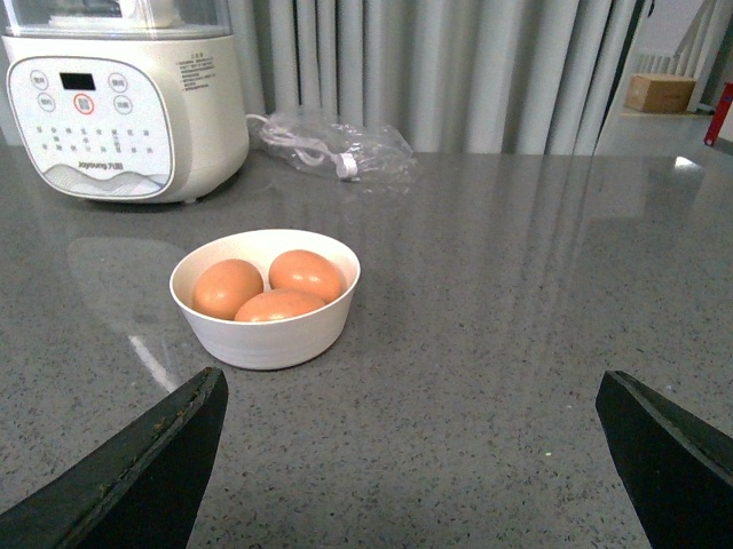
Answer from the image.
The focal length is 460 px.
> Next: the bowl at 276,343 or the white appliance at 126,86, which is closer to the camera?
the bowl
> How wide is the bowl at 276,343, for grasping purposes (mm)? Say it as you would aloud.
one hundred five millimetres
